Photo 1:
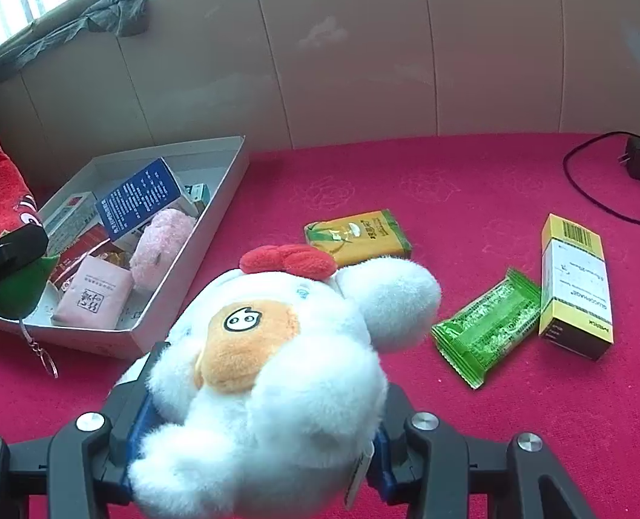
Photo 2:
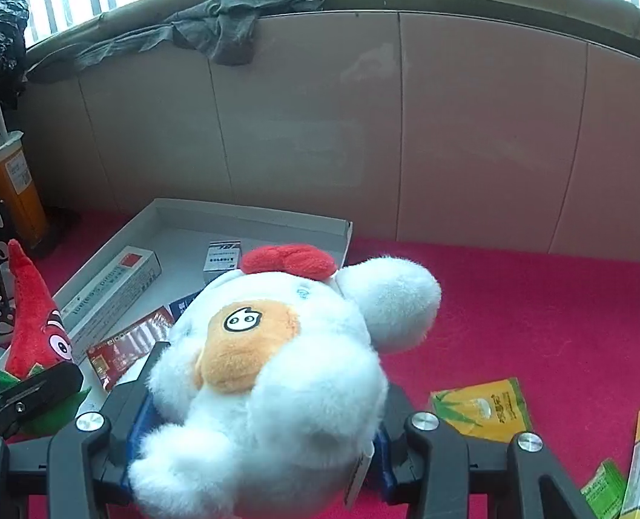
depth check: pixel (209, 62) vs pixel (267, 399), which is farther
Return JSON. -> {"answer": "pixel (209, 62)"}
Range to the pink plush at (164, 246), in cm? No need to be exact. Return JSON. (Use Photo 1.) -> {"answer_cm": 28}
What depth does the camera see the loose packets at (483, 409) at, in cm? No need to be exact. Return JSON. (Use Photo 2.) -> {"answer_cm": 23}
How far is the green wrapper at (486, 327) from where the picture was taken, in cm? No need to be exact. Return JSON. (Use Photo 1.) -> {"answer_cm": 23}
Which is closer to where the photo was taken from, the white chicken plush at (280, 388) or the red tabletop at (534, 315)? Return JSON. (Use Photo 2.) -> {"answer": "white chicken plush"}
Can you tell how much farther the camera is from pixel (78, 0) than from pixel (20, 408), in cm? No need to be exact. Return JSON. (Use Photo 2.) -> {"answer_cm": 37}
